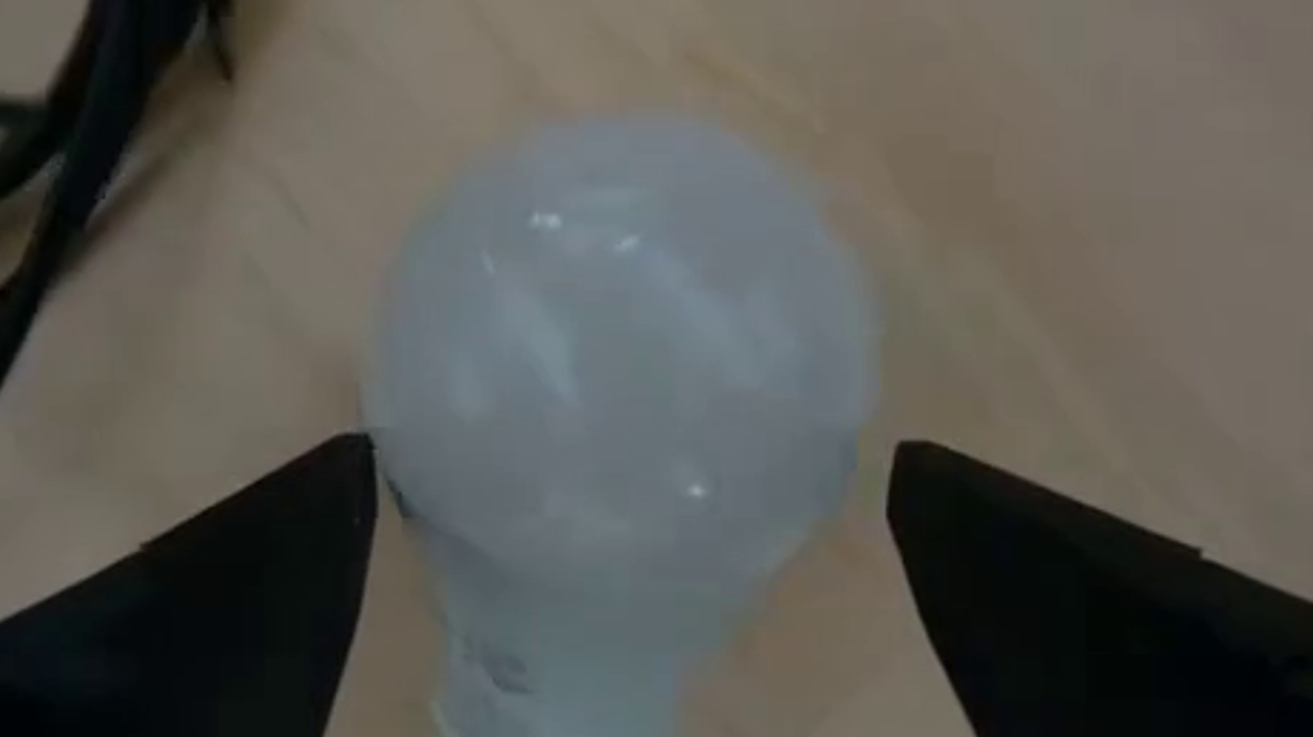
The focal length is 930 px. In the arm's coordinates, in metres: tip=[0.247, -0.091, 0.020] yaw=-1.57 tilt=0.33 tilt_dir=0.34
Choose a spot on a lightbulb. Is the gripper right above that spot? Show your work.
Lightbulb: at (608, 431)
Where the gripper would land: (636, 464)
Offset right in the image ≈ -0.004 m
Offset up in the image ≈ 0.004 m
Image right, in the arm's axes = (cos(yaw), sin(yaw)) = (cos(-1.57), sin(-1.57)) = (0.001, -1.000)
Image up, in the arm's axes = (-sin(yaw), cos(yaw)) = (1.000, 0.001)
Move = offset right * image right + offset up * image up = -0.004 * (0.001, -1.000) + 0.004 * (1.000, 0.001) = (0.004, 0.004) m
Goal = tip + move = (0.247, -0.091) + (0.004, 0.004) = (0.251, -0.087) m
Length of the move = sqrt(0.004^2 + 0.004^2) = 0.006 m
Lined up (within 0.02 m)? 0.006 < 0.02, so yes
